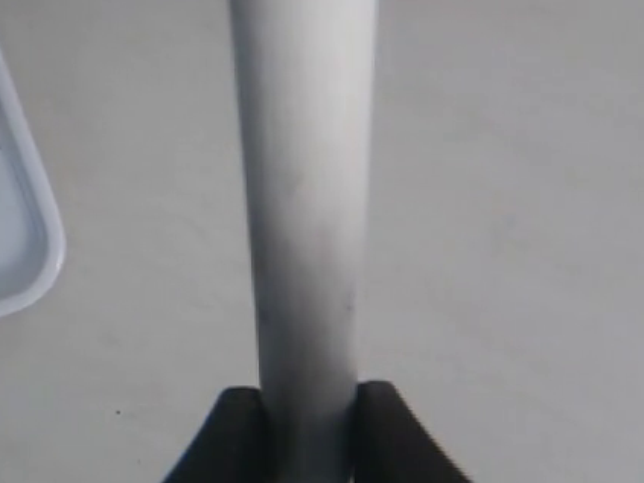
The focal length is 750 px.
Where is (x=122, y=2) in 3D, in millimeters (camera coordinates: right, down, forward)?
(-78, -94, 292)

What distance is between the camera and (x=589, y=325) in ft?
0.927

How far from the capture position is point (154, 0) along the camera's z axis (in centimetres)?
29.1

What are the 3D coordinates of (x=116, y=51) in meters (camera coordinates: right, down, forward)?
(-0.081, -0.075, 0.295)

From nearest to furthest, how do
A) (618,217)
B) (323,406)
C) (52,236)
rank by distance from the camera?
(323,406) → (618,217) → (52,236)

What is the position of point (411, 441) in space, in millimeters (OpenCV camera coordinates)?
(11, 25, 96)

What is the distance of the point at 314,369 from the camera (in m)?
0.100

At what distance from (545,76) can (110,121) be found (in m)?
0.168

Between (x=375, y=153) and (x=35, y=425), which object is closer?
(x=375, y=153)

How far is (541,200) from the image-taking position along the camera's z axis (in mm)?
280

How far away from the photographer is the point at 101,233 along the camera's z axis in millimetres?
304

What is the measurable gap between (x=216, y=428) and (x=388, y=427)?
0.023m

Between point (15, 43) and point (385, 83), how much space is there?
150mm

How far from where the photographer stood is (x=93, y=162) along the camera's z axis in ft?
0.988

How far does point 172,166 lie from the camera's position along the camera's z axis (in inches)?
11.69

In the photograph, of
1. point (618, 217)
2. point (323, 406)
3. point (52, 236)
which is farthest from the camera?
point (52, 236)

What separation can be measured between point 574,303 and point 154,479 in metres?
0.183

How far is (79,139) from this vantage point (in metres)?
0.301

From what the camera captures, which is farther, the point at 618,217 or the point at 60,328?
the point at 60,328

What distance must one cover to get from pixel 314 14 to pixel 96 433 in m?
0.276

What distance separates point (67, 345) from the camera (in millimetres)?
311

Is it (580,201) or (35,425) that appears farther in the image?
(35,425)

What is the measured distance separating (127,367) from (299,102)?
9.87 inches
